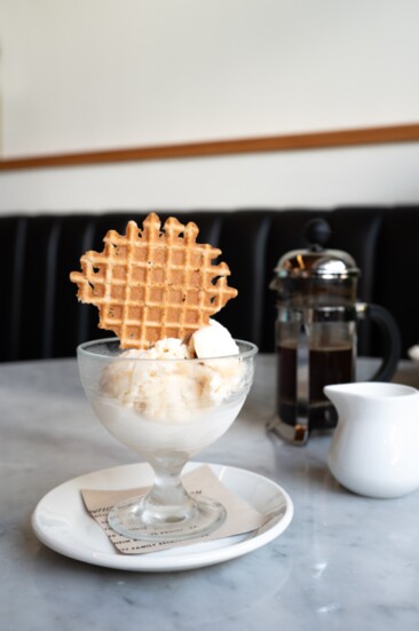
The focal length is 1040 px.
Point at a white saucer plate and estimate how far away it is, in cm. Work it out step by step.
Pixel: (99, 550)
Endpoints: (32, 525), (291, 515)
Span in the image = √((291 - 32)² + (525 - 515)²) = 259 px
Physical span ≈ 15.0 cm
Depth = focal length · physical span / span in the image = 1040 · 15.0 / 259 = 60.2 cm
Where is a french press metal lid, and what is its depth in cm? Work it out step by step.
Pixel: (316, 273)
Endpoints: (273, 289), (352, 257)
Span in the image = √((352 - 273)² + (289 - 257)²) = 85 px
Physical span ≈ 7.0 cm
Depth = focal length · physical span / span in the image = 1040 · 7.0 / 85 = 85.6 cm
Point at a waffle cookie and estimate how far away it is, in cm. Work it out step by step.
Pixel: (153, 282)
Endpoints: (73, 282), (226, 278)
Span in the image = √((226 - 73)² + (282 - 278)²) = 153 px
Physical span ≈ 9.8 cm
Depth = focal length · physical span / span in the image = 1040 · 9.8 / 153 = 66.6 cm
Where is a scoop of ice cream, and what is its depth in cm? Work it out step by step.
Pixel: (176, 376)
Endpoints: (103, 392), (239, 360)
Span in the image = √((239 - 103)² + (392 - 360)²) = 140 px
Physical span ≈ 8.0 cm
Depth = focal length · physical span / span in the image = 1040 · 8.0 / 140 = 59.4 cm
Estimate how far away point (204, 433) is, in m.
0.612
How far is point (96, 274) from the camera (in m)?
0.657
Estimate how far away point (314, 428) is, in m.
0.824
